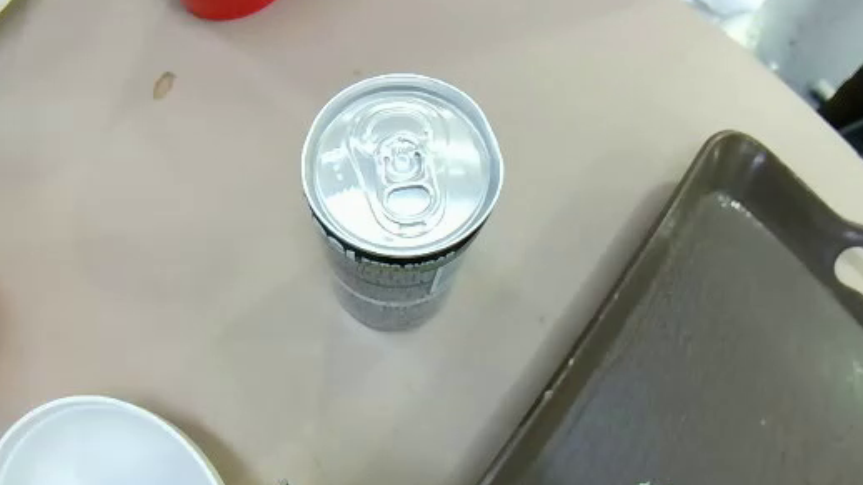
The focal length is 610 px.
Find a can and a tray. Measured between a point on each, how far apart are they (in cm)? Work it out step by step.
Can: pixel (400, 152), depth ≈ 14.6 cm
Tray: pixel (733, 377), depth ≈ 26.6 cm
Gap across the image ≈ 16.0 cm
Depth gap = 26.6 - 14.6 = 12.0 cm
Straight-line distance = √(gap across the image² + depth gap²) = √(16.0² + 12.0²) = 20.0 cm
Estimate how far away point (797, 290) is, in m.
0.279
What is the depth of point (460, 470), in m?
0.247
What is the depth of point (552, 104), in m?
0.280
